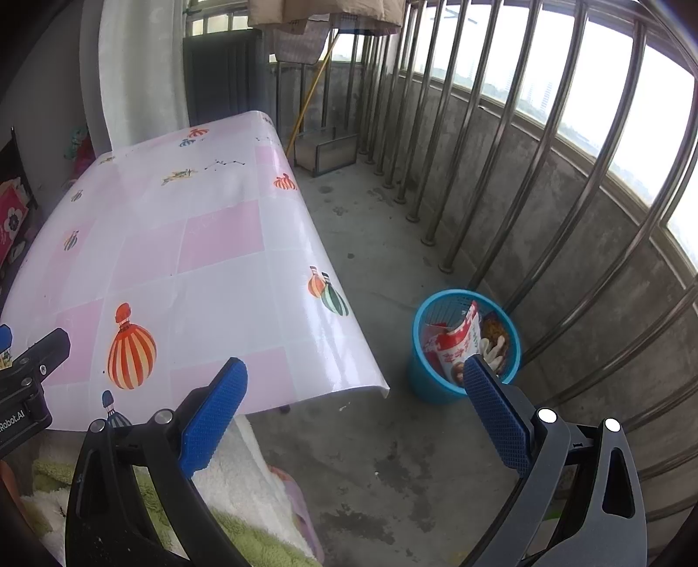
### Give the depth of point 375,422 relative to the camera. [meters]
Approx. 0.58 meters.

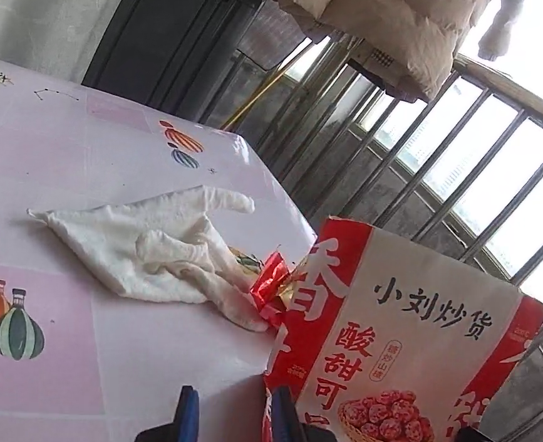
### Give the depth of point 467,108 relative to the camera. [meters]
Approx. 1.04 meters.

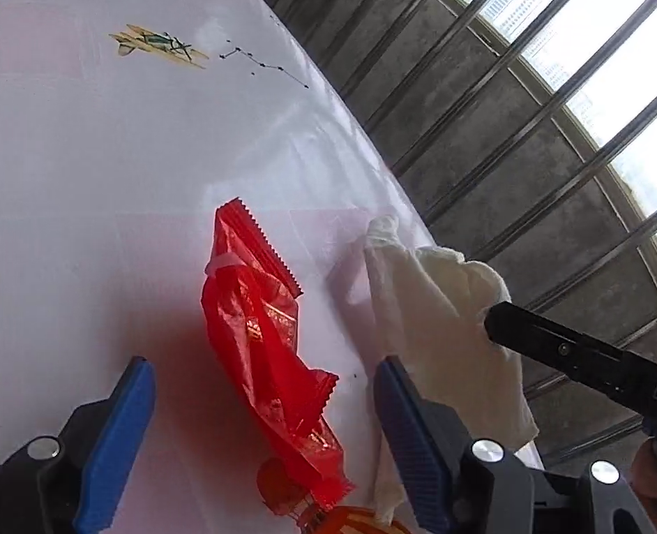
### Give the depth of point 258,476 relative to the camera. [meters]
Approx. 0.15 meters.

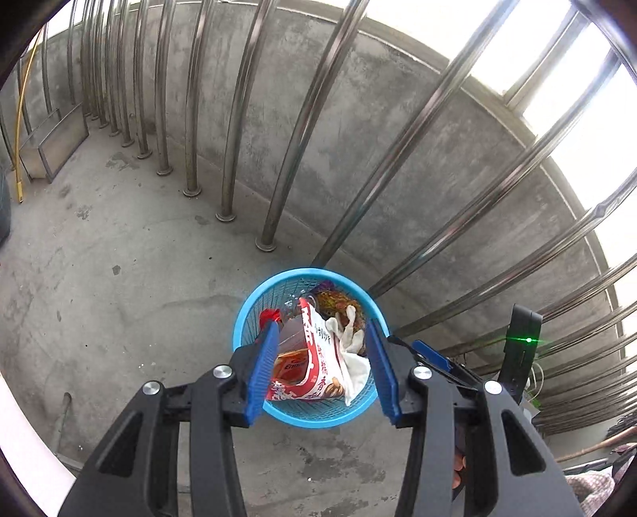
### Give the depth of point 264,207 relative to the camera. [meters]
Approx. 0.69 meters.

